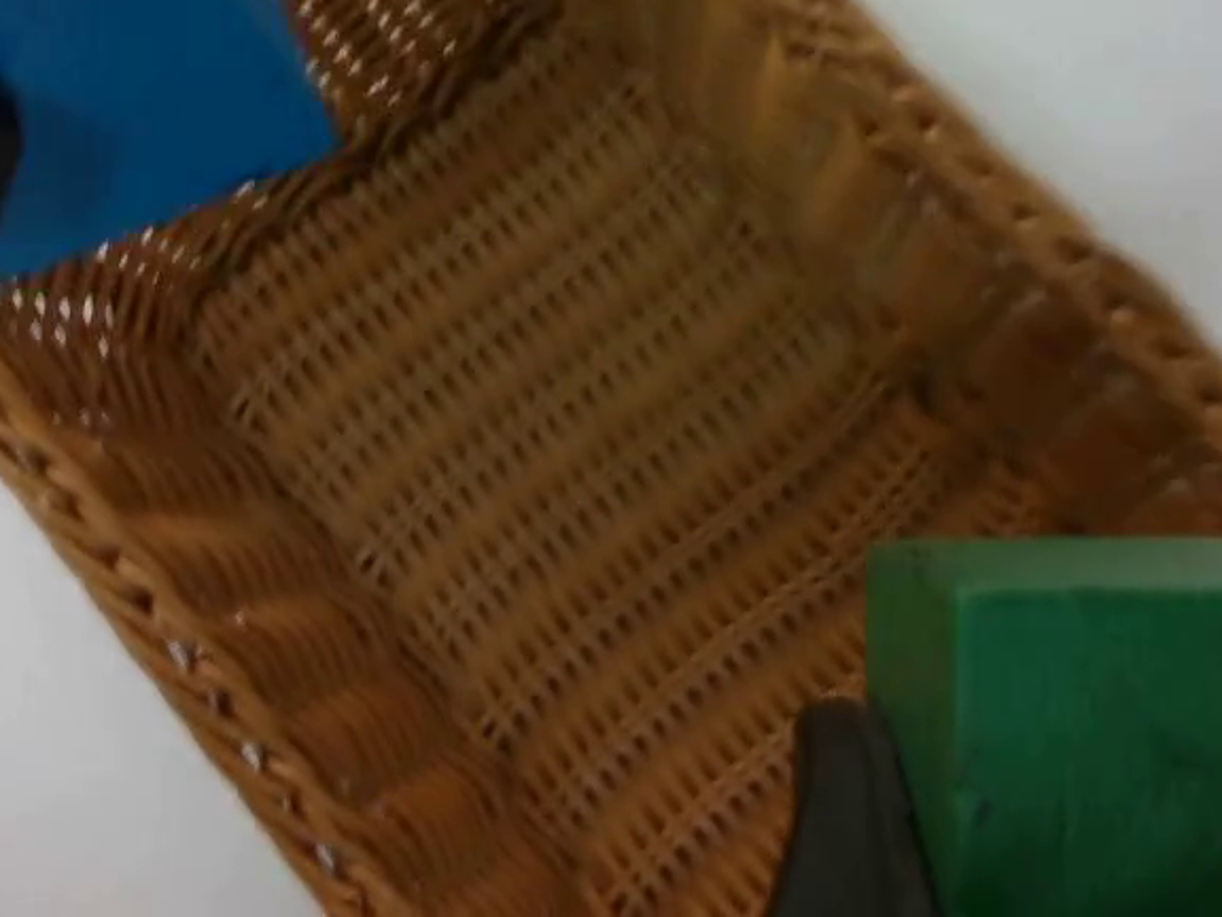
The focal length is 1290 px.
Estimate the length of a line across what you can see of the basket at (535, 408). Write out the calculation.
Actual size ≈ 19.4 cm
Edges: (163, 694), (953, 106)
Size in the image = √((953 − 163)² + (694 − 106)²) = 985 px
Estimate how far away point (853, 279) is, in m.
0.302
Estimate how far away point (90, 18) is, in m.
0.140
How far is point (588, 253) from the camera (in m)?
0.318
